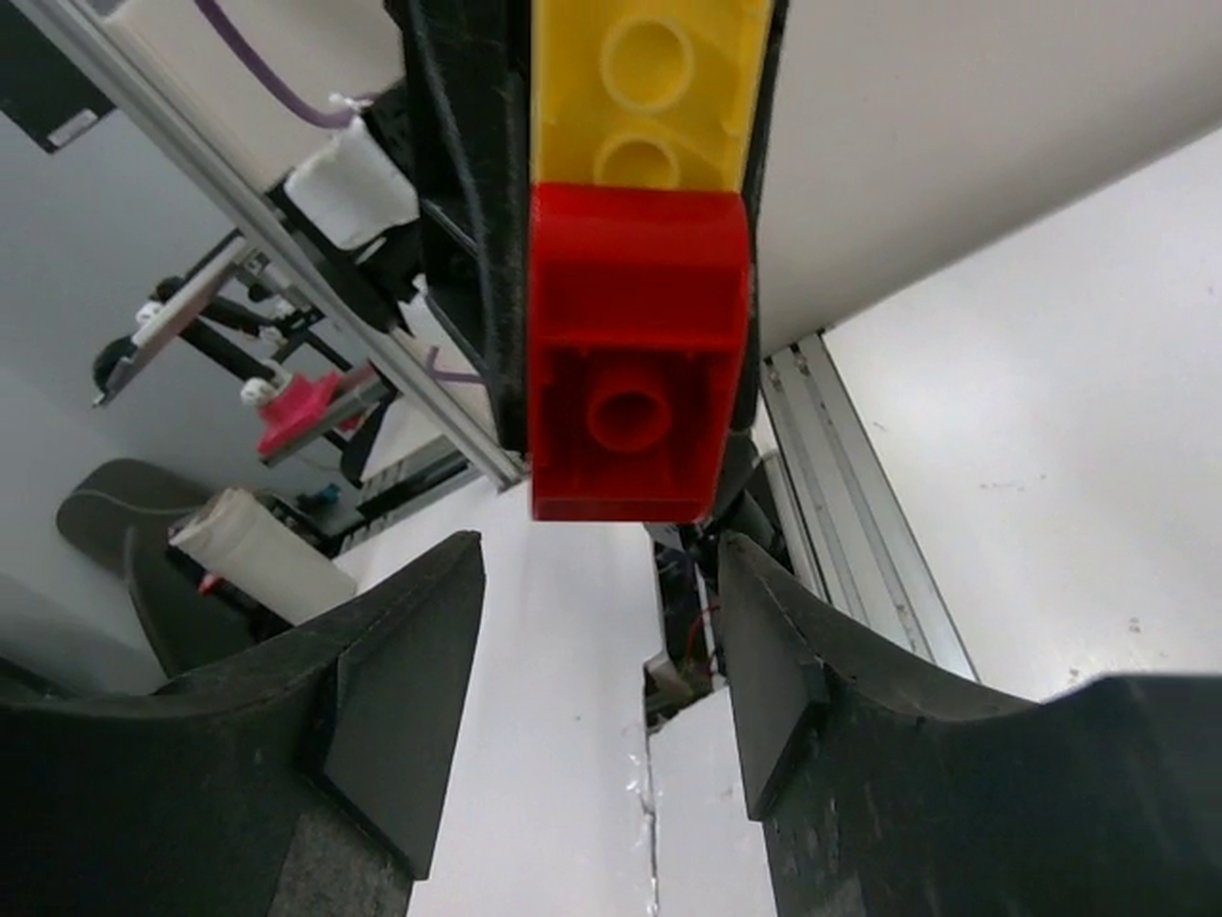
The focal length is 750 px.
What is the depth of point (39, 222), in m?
2.013
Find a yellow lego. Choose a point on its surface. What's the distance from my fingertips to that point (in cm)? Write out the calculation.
Where the fingertips would meet: at (598, 549), depth ≈ 14.9 cm
Yellow lego: at (646, 85), depth ≈ 10.2 cm
Forward = object depth - fingertip depth = 10.2 - 14.9 = -4.7 cm
Right of the fingertips ≈ 0.8 cm
Down from the fingertips ≈ -7.0 cm
Straight-line distance = √(forward² + right² + down²) = √((-4.7)² + 0.8² + (-7.0)²) = 8.5 cm
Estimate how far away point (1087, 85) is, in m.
0.647
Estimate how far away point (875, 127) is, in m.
0.667
